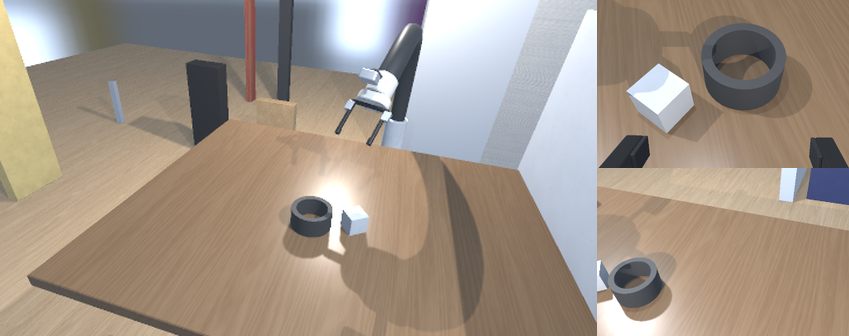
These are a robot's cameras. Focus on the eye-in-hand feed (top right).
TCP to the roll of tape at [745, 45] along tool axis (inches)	10.0
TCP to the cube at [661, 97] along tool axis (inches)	6.1
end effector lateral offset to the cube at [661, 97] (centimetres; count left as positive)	8.4
